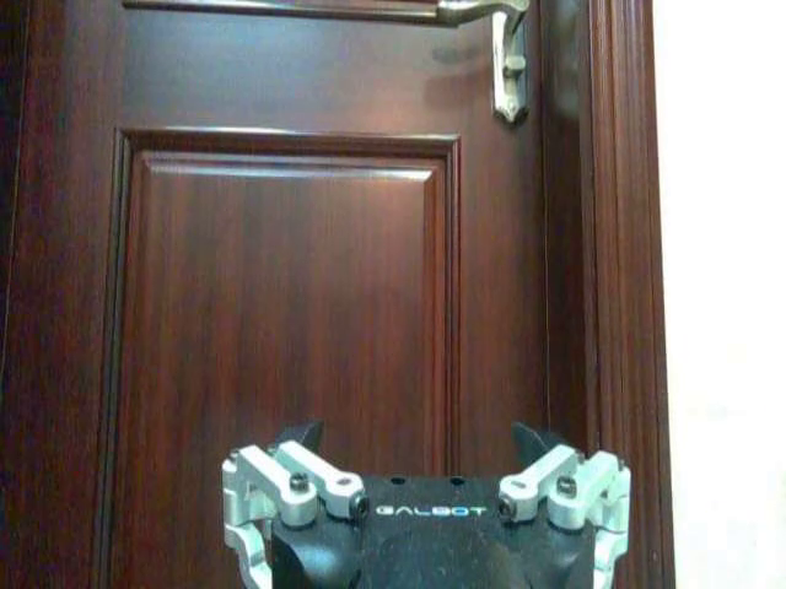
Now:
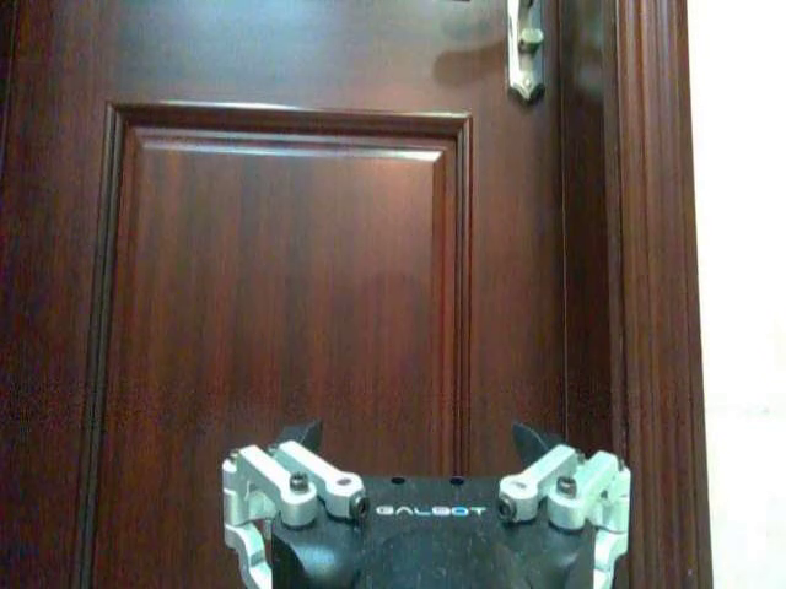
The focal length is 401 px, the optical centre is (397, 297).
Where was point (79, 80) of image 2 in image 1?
[89, 107]
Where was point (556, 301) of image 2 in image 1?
[539, 309]
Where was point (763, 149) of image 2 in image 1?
[722, 170]
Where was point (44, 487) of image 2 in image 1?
[63, 491]
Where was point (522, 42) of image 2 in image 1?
[506, 68]
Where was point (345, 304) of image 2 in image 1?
[343, 315]
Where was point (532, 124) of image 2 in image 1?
[516, 144]
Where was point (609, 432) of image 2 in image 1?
[585, 434]
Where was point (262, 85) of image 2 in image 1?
[263, 110]
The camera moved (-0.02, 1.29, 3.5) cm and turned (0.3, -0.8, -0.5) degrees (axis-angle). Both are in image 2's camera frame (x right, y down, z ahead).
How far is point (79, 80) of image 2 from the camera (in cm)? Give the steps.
Same point in image 1: (89, 107)
Lens distortion: small, but non-square pixels can throw off triangulation
Depth by eye ≈ 47.6 cm
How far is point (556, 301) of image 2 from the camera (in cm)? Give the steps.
Same point in image 1: (539, 309)
Lens distortion: small
Corrected for the turn = (539, 309) rotated by (-0.3, 0.8, 0.5) degrees = (545, 312)
Parallax in x = 545 − 556 = -11 px
Pixels from centre = 545 − 397 = 148 px
Depth = (focal length × move right − pixels from centre × move ahead) / parallax = (401 × (-0.02) − 148 × 3.5) / (-11) = (-8.02 − 518) / (-11) = -526.02 / (-11) = 47.8 cm
